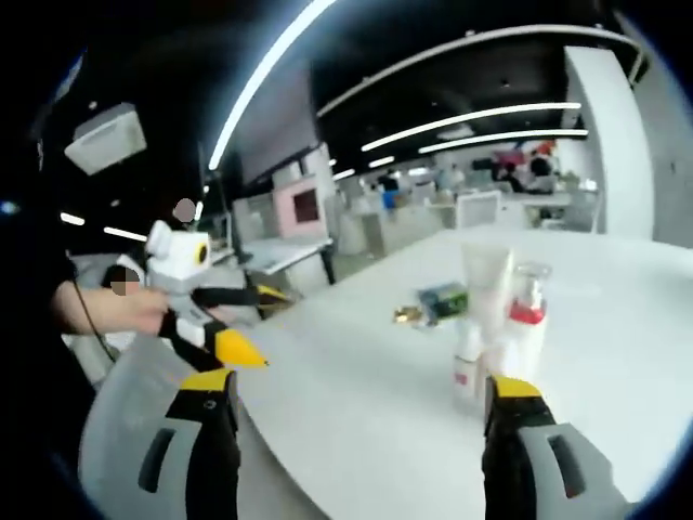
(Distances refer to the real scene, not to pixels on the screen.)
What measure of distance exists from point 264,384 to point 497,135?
4407mm

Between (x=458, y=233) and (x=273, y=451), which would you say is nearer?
(x=273, y=451)

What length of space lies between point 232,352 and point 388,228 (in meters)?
3.122

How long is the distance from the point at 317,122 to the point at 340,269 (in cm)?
297.0

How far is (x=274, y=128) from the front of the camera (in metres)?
0.666

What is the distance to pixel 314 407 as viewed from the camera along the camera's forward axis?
28.0cm

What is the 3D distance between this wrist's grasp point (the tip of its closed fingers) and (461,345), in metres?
0.121

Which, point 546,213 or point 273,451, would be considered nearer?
point 273,451

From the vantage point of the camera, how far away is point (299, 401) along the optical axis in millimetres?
296

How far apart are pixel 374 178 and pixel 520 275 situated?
4.643 m

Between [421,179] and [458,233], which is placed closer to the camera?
[458,233]

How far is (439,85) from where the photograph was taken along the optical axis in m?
2.516

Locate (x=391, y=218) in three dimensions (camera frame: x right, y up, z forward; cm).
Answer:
(41.3, 72.9, 308.1)

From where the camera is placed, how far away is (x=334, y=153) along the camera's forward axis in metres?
4.529

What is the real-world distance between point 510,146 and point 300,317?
13.844ft

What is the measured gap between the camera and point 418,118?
138.56 inches

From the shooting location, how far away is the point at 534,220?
77.24 inches

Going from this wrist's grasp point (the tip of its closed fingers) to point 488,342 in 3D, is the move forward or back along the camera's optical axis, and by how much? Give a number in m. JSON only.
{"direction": "forward", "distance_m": 0.067}

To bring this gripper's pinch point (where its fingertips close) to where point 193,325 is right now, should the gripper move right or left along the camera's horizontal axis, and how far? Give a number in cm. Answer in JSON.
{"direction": "left", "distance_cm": 16.7}

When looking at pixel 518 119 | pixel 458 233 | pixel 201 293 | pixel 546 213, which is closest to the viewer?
pixel 201 293

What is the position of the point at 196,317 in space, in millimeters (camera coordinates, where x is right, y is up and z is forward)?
(-160, -45, 178)

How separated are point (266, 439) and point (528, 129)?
458.6cm

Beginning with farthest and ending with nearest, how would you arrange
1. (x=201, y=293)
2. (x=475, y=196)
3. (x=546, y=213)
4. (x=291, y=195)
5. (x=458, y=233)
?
(x=546, y=213)
(x=475, y=196)
(x=458, y=233)
(x=291, y=195)
(x=201, y=293)

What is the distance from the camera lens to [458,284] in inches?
21.52

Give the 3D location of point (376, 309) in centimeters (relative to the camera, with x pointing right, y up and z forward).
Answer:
(3.5, -8.8, 53.1)

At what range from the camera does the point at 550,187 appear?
7.691 ft

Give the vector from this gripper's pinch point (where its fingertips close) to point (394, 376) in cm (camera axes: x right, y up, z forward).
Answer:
(3.8, -10.0, 18.6)
